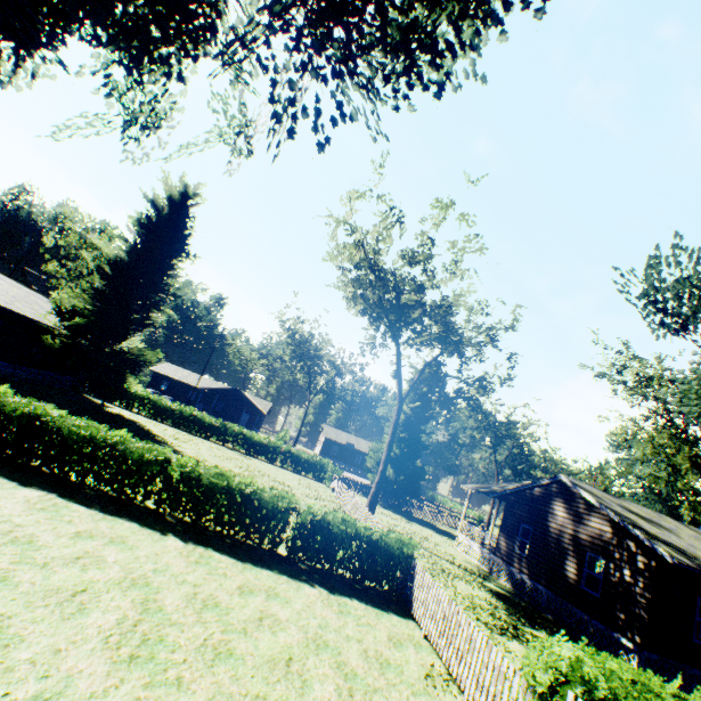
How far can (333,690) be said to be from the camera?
643cm

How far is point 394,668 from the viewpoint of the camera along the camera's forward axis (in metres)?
7.88

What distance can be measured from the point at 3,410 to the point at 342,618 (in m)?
12.5

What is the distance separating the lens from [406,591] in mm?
11820

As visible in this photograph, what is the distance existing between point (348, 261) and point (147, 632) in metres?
24.0

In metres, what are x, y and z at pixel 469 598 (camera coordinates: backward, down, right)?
(-15.31, 10.57, 5.02)

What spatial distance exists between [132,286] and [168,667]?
29276 mm

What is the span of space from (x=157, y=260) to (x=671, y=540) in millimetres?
35278

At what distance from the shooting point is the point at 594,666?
663 cm

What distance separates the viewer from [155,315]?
31.5 meters

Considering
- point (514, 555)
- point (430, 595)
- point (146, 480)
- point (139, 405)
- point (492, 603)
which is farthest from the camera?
point (139, 405)

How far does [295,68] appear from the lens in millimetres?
7060

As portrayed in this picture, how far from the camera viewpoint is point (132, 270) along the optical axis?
2907 cm

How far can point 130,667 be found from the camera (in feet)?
17.3

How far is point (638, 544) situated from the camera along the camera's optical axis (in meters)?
14.8

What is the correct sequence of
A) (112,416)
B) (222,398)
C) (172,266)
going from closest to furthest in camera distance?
(112,416)
(172,266)
(222,398)

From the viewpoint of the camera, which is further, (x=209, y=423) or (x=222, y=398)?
(x=222, y=398)

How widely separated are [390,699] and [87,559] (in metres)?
6.69

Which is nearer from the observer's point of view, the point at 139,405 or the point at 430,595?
the point at 430,595

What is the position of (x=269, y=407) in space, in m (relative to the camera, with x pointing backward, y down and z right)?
(-68.10, 10.78, -15.18)

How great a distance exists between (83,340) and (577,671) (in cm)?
3499

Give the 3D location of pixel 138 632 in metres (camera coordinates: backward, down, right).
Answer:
(-6.04, 4.72, -3.55)

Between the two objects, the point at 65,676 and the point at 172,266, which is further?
the point at 172,266
